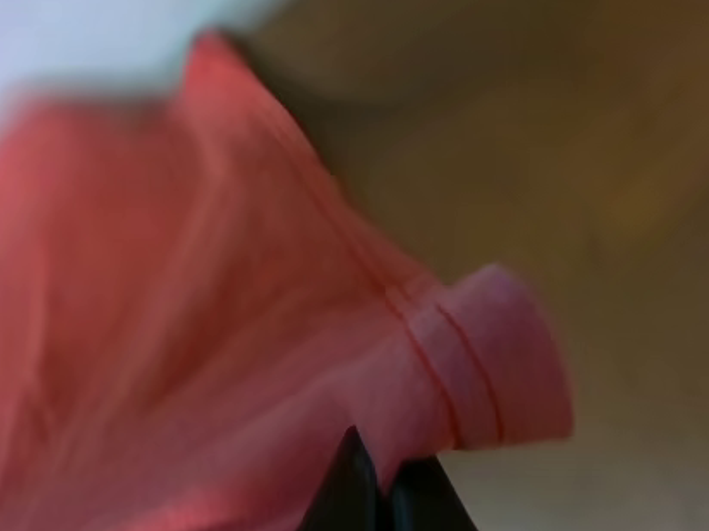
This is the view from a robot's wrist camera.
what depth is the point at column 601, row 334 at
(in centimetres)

37.1 cm.

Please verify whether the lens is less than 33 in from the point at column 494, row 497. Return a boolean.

True

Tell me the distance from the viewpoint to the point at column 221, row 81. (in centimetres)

48.4 cm.

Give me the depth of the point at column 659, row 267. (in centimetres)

36.5 cm.

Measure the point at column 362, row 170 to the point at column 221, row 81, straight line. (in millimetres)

151 mm.

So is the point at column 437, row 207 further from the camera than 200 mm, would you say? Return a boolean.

True

